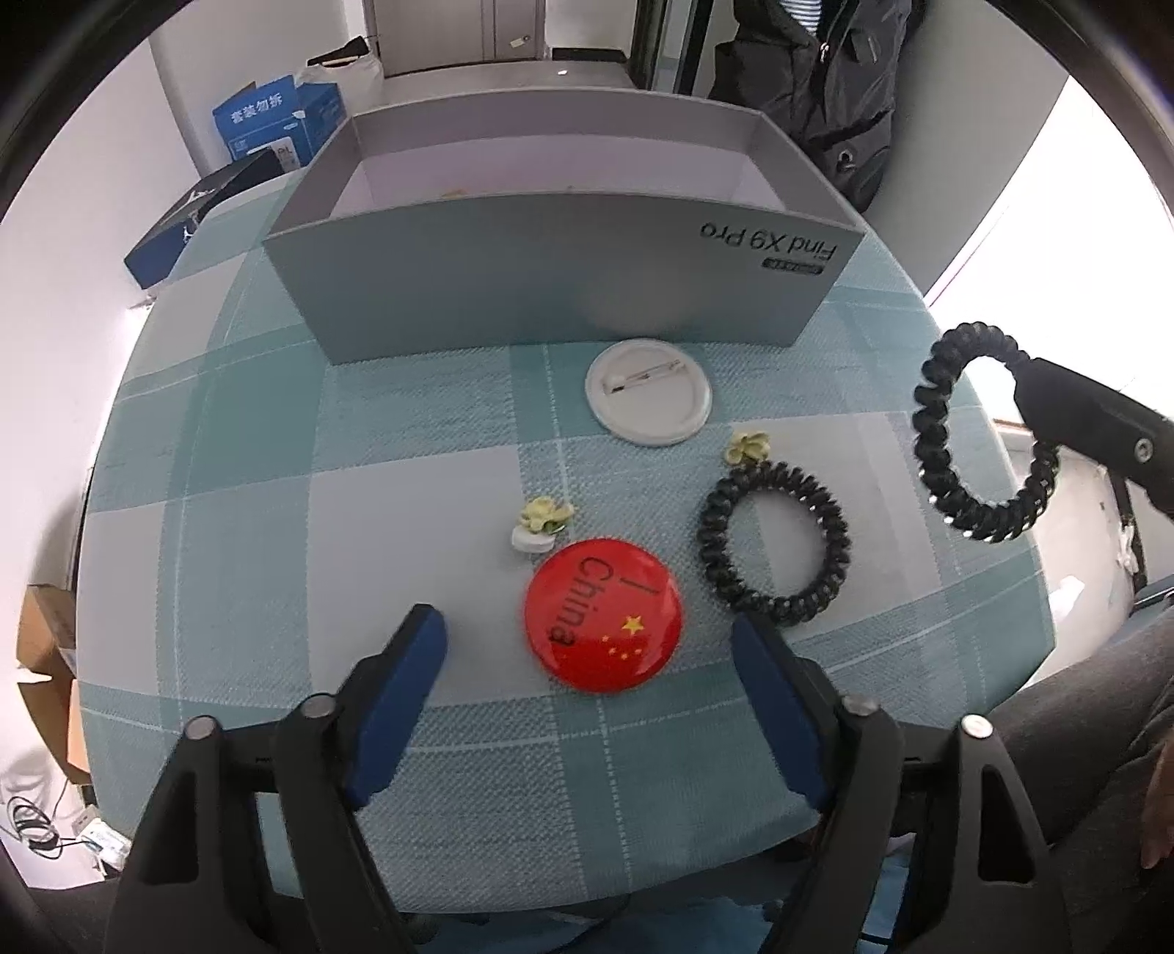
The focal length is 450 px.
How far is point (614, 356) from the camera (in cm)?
14.8
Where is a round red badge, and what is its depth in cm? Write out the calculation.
Location: (601, 604)
Endpoints: (524, 615), (682, 615)
Apparent size = 682 - 524 = 158 px
Real size ~ 4.1 cm
Distance from the camera = focal length * real size / apparent size = 450 * 4.1 / 158 = 11.7 cm
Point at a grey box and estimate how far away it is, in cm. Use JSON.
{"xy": [503, 216], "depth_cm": 9.9}
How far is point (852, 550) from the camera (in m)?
0.13
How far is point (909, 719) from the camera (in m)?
0.11
